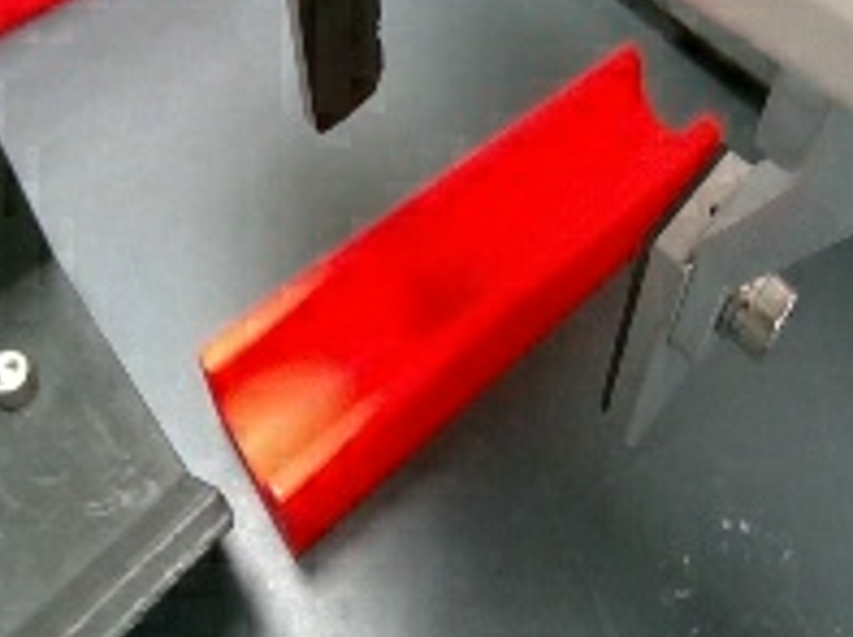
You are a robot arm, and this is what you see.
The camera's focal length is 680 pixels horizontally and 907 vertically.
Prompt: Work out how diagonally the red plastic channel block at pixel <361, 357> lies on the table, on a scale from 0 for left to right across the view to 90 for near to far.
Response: Approximately 36 deg

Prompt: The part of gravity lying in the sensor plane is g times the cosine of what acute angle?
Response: Approximately 52 deg

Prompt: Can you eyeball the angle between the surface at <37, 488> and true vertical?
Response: Approximately 89 deg

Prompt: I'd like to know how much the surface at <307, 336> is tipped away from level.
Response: Approximately 61 deg

